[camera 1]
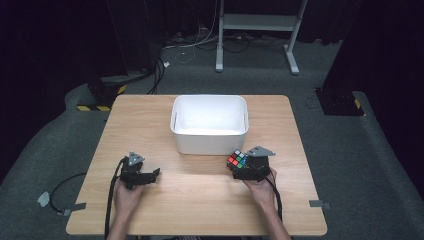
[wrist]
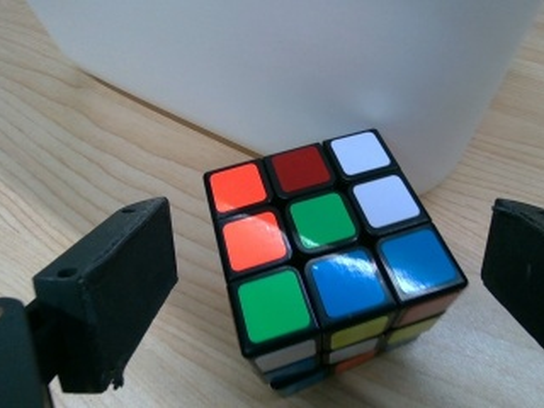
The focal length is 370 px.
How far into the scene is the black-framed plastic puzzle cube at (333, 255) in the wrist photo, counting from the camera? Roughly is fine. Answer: ~9 cm
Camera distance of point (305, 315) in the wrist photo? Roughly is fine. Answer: ~8 cm
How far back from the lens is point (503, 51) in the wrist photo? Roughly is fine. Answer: ~10 cm
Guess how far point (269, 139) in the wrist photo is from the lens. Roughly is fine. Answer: ~16 cm
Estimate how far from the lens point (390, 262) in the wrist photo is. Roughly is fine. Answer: ~9 cm
